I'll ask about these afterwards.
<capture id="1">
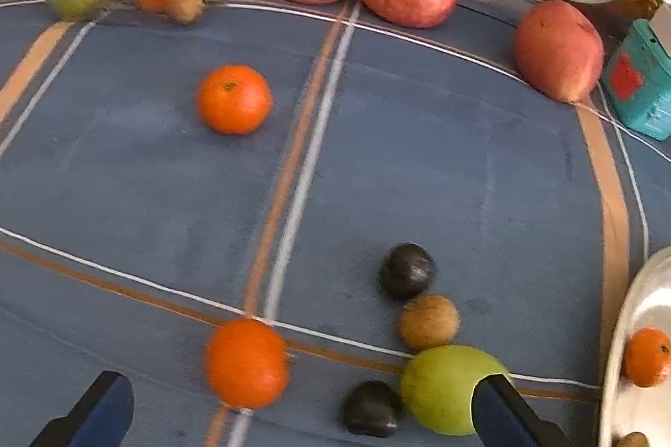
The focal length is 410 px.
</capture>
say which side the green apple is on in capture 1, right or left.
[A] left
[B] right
B
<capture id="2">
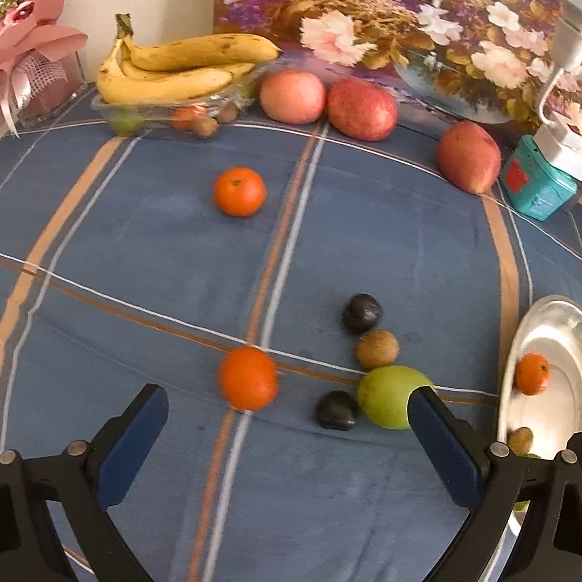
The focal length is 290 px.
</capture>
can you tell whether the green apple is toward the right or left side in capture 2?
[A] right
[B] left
A
